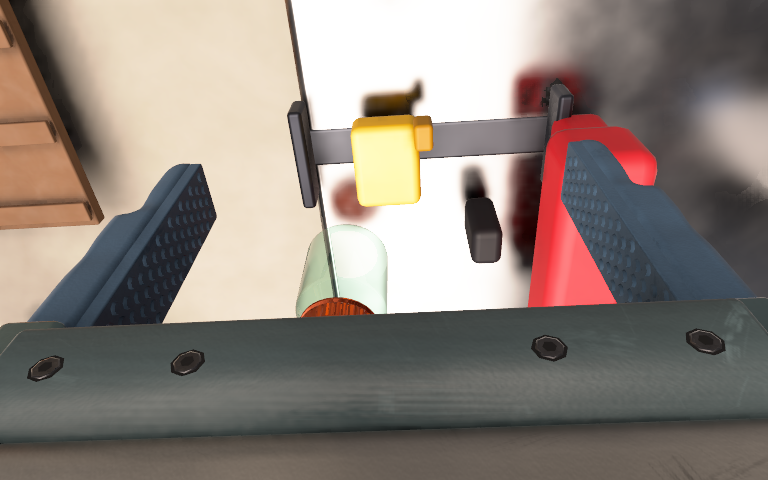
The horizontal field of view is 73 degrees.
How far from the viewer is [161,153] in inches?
52.06

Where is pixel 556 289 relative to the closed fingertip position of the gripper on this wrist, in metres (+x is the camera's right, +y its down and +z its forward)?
(0.114, 0.051, 0.178)

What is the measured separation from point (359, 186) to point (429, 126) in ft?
0.22

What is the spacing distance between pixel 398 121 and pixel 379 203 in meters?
0.06

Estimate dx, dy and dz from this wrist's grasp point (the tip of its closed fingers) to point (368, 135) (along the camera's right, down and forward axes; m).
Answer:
(-0.010, -0.049, 0.172)

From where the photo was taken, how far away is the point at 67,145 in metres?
1.16

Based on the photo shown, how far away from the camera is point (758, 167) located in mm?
391

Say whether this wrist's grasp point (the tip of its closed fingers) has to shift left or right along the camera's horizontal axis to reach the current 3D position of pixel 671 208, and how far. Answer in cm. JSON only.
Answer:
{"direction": "right", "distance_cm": 6.6}

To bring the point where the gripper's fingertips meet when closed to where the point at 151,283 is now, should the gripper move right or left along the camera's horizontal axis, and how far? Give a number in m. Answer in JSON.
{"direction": "left", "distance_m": 0.056}

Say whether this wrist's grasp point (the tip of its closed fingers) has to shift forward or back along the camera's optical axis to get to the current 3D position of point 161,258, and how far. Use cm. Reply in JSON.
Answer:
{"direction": "back", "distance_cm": 3.2}

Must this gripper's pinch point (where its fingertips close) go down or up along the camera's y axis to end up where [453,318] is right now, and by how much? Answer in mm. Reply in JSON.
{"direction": "down", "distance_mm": 30}

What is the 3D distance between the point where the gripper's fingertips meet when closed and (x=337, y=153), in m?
0.23

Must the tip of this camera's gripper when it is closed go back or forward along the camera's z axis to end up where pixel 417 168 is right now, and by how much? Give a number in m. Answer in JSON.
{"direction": "forward", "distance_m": 0.186}

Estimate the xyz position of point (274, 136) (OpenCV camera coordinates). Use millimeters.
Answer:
(-273, -258, 1292)

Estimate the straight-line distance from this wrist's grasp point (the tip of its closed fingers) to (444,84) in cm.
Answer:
21.8

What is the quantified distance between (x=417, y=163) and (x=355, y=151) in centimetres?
4.2

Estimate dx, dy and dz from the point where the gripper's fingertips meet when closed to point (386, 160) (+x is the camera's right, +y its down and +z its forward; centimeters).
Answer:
(0.2, -3.4, 18.1)

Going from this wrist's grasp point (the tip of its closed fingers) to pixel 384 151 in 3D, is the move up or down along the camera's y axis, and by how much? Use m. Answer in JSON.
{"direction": "up", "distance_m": 0.040}

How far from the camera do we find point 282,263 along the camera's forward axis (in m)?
1.52

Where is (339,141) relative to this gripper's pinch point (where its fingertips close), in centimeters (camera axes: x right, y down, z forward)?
(-3.3, -5.4, 21.9)
